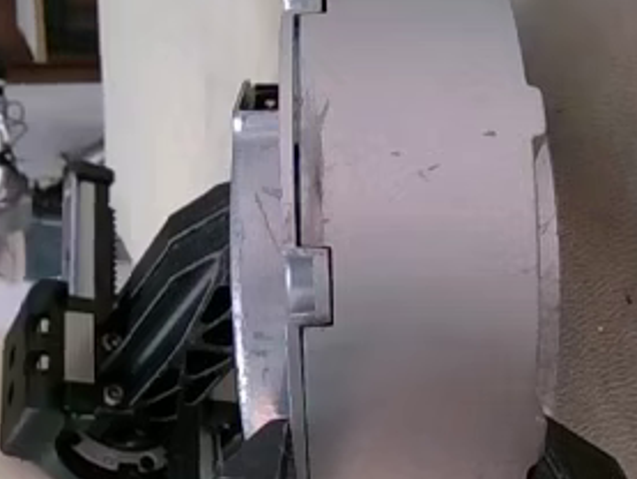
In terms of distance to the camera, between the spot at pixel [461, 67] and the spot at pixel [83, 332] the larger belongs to the spot at pixel [83, 332].
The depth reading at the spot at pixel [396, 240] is 8.5 centimetres.
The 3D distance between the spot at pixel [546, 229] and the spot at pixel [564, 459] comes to 2.1 centimetres.
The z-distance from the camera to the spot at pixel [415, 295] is 8.5 centimetres.
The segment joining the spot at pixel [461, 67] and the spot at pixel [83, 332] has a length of 13.6 centimetres.
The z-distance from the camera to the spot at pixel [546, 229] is 8.4 centimetres.
